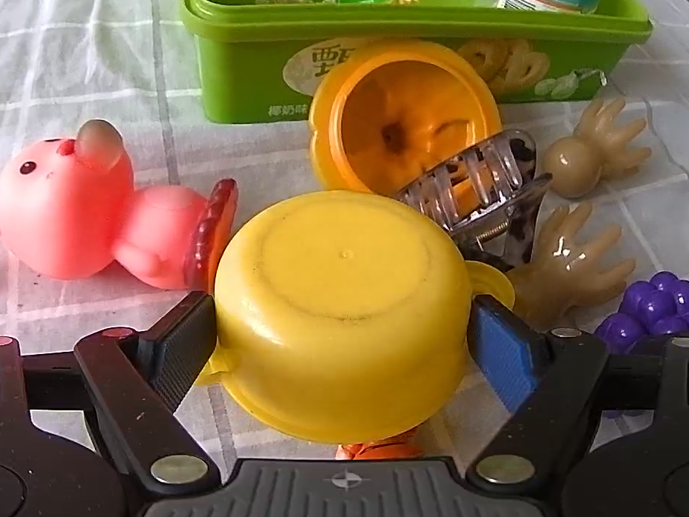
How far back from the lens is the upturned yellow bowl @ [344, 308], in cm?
12.4 cm or so.
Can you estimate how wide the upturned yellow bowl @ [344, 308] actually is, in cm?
6.8 cm wide.
